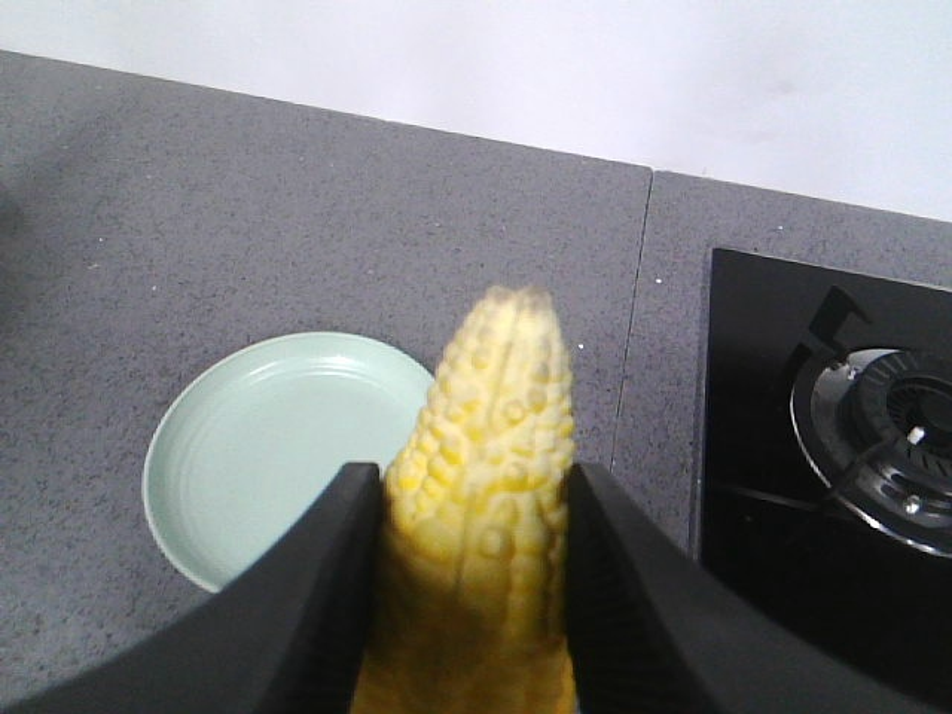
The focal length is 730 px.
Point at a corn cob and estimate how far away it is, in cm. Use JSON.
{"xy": [467, 635], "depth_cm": 10.1}
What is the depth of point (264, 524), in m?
0.46
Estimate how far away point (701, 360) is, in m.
0.57
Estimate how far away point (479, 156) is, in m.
0.73
